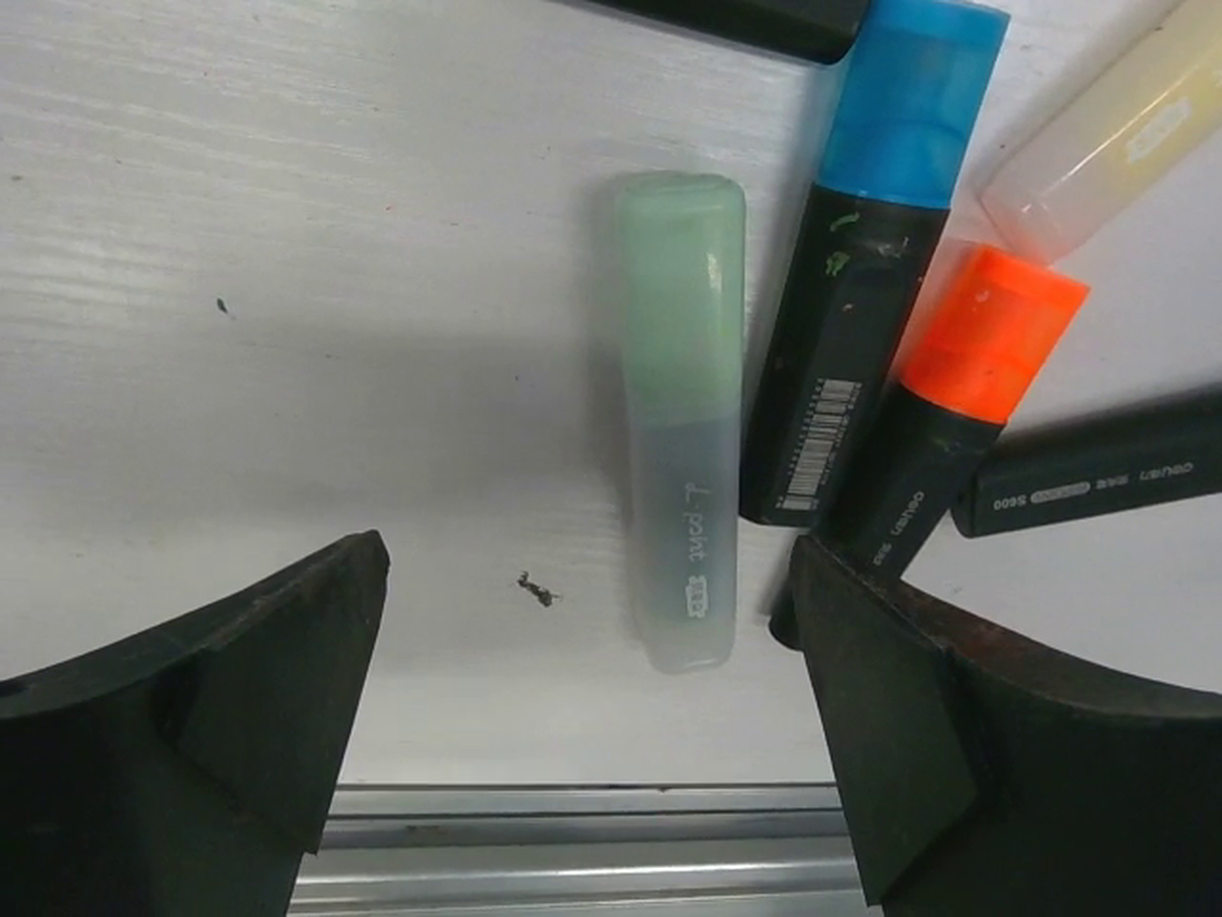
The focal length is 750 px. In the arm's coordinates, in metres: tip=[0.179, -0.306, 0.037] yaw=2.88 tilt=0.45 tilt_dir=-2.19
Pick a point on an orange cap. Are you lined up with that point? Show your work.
Orange cap: at (999, 323)
Spot straight below the gripper: (573, 492)
Offset right in the image ≈ 0.087 m
Offset up in the image ≈ 0.040 m
Image right, in the arm's axes = (cos(yaw), sin(yaw)) = (cos(2.88), sin(2.88)) = (-0.966, 0.259)
Image up, in the arm's axes = (-sin(yaw), cos(yaw)) = (-0.259, -0.966)
Move = offset right × image right + offset up × image up = 0.087 × (-0.966, 0.259) + 0.040 × (-0.259, -0.966) = (-0.094, -0.016) m
New position = tip + move = (0.179, -0.306) + (-0.094, -0.016) = (0.085, -0.322) m
Length of the move = √((-0.094)² + (-0.016)²) = 0.095 m
Lined up (within 0.02 m)? 0.095 ≥ 0.02, so no
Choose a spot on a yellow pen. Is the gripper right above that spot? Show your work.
Yellow pen: at (1148, 113)
Spot straight below the gripper: (573, 492)
Offset right in the image ≈ 0.105 m
Offset up in the image ≈ 0.078 m
Image right, in the arm's axes = (cos(yaw), sin(yaw)) = (cos(2.88), sin(2.88)) = (-0.966, 0.259)
Image up, in the arm's axes = (-sin(yaw), cos(yaw)) = (-0.259, -0.966)
Move = offset right × image right + offset up × image up = 0.105 × (-0.966, 0.259) + 0.078 × (-0.259, -0.966) = (-0.122, -0.048) m
New position = tip + move = (0.179, -0.306) + (-0.122, -0.048) = (0.057, -0.354) m
Length of the move = √((-0.122)² + (-0.048)²) = 0.131 m
Lined up (within 0.02 m)? 0.131 ≥ 0.02, so no
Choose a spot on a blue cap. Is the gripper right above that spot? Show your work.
Blue cap: at (923, 62)
Spot straight below the gripper: (573, 492)
Offset right in the image ≈ 0.061 m
Offset up in the image ≈ 0.087 m
Image right, in the arm's axes = (cos(yaw), sin(yaw)) = (cos(2.88), sin(2.88)) = (-0.966, 0.259)
Image up, in the arm's axes = (-sin(yaw), cos(yaw)) = (-0.259, -0.966)
Move = offset right × image right + offset up × image up = 0.061 × (-0.966, 0.259) + 0.087 × (-0.259, -0.966) = (-0.081, -0.068) m
New position = tip + move = (0.179, -0.306) + (-0.081, -0.068) = (0.098, -0.374) m
Length of the move = √((-0.081)² + (-0.068)²) = 0.106 m
Lined up (within 0.02 m)? 0.106 ≥ 0.02, so no
